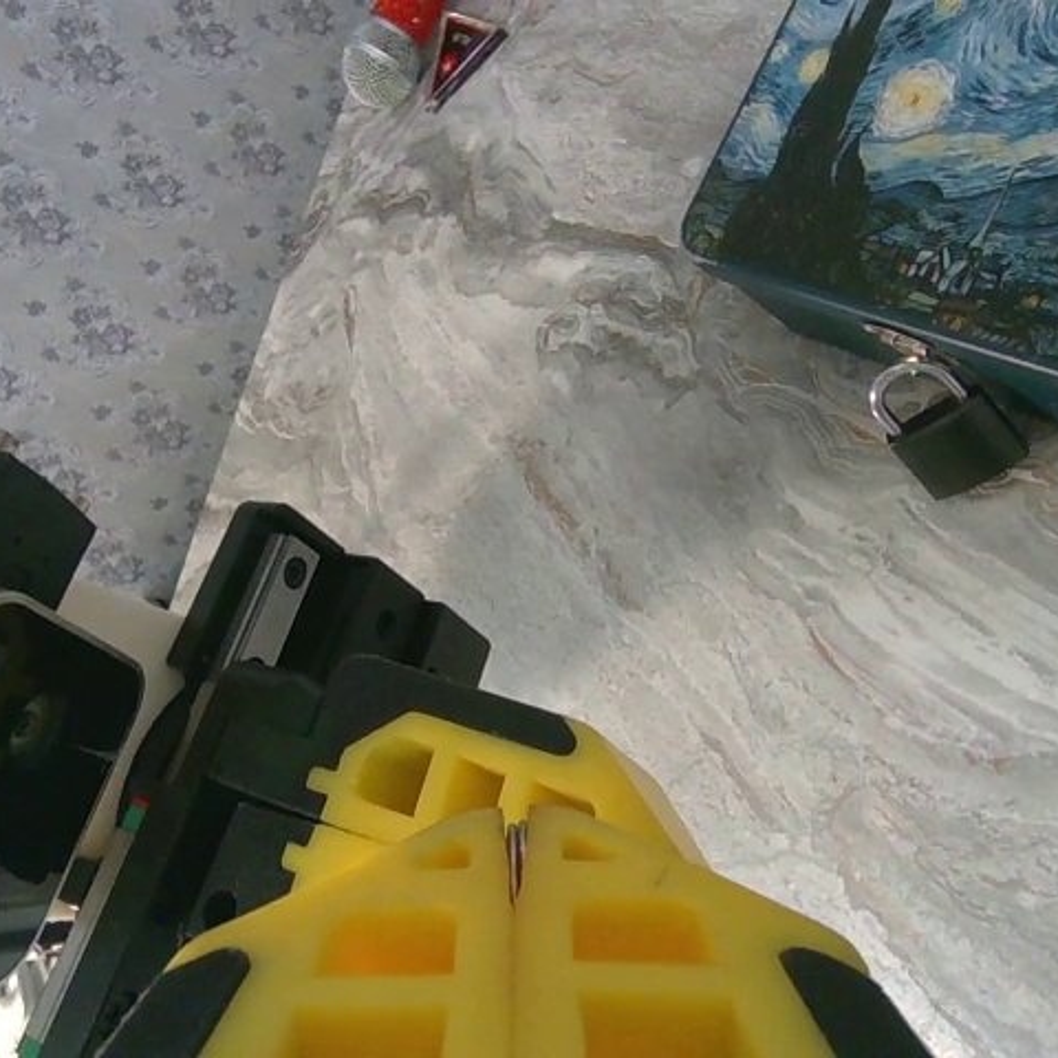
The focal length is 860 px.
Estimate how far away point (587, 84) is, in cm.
45.7
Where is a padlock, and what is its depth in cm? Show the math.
Location: (955, 437)
Opposite edges: (900, 460), (982, 390)
Apparent size = sqrt((982 - 900)^2 + (460 - 390)^2) = 108 px
Real size ≈ 3.2 cm
Depth = focal length * real size / apparent size = 860 * 3.2 / 108 = 25.5 cm
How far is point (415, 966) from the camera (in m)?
0.074
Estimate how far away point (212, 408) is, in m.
0.697
